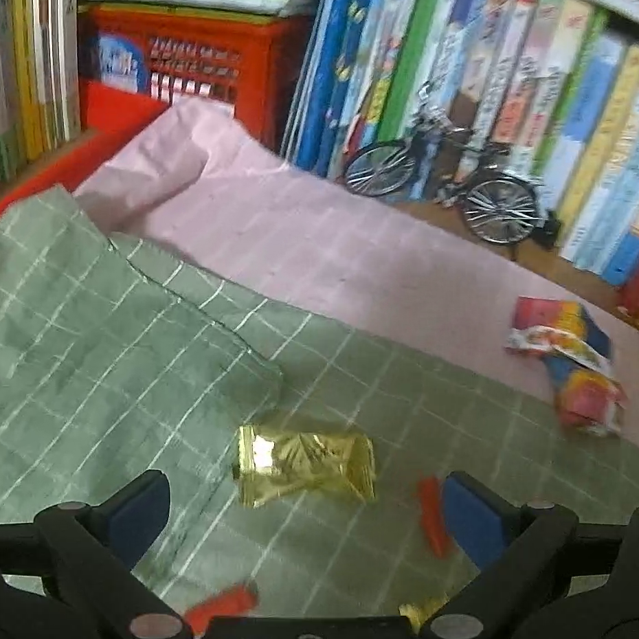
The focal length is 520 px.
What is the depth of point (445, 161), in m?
0.41
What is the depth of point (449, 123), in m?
0.38
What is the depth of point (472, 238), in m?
0.42
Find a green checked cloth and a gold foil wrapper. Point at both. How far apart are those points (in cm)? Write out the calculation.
Green checked cloth: at (2, 366), depth ≈ 26.9 cm
Gold foil wrapper: at (304, 464), depth ≈ 25.8 cm
Difference in the image plane ≈ 18.8 cm
Depth difference = 26.9 − 25.8 = 1.1 cm
Total distance = √(difference in the image plane² + depth difference²) = √(18.8² + 1.1²) = 18.8 cm
